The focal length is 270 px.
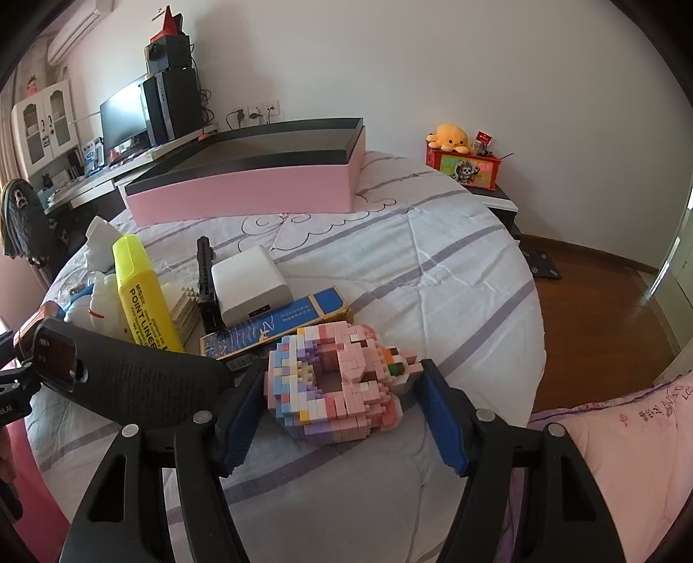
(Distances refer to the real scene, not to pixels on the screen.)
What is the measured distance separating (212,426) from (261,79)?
58.35 inches

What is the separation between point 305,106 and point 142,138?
1.025m

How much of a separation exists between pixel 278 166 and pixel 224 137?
0.301 meters

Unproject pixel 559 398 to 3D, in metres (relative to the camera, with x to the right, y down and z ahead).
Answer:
(0.856, 0.401, 0.731)

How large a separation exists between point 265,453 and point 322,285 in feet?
0.334

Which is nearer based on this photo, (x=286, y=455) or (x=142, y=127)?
(x=286, y=455)

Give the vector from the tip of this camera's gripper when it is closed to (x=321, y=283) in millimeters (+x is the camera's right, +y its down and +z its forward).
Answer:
(-14, -45, 35)

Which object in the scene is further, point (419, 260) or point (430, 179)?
point (430, 179)

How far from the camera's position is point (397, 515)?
0.239ft

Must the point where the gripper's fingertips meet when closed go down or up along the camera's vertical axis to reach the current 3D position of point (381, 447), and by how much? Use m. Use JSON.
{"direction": "down", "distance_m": 0.023}

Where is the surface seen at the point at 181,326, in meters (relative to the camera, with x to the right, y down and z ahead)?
(-0.093, 0.017, 0.134)

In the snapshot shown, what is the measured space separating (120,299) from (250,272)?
0.259ft

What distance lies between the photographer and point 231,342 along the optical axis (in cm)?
12.1

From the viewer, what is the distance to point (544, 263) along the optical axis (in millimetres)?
1246

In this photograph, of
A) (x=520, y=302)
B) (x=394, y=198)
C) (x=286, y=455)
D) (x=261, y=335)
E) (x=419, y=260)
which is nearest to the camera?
(x=286, y=455)

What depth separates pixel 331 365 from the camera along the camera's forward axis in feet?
0.374

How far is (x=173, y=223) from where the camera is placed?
0.255m

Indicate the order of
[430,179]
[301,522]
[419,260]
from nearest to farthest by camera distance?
1. [301,522]
2. [419,260]
3. [430,179]

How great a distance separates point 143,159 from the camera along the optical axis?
2.492 ft

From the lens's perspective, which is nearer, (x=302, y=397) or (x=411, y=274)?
(x=302, y=397)

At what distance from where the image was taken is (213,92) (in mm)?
994

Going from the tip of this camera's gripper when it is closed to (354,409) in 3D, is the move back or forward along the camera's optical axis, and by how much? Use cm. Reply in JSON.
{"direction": "back", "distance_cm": 4.3}

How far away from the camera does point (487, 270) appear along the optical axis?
166 millimetres

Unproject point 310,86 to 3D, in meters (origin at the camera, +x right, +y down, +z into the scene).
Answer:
(-0.149, -1.014, 0.991)

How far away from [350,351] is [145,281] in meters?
0.109

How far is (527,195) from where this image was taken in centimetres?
120.2

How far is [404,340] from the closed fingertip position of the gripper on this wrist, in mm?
34
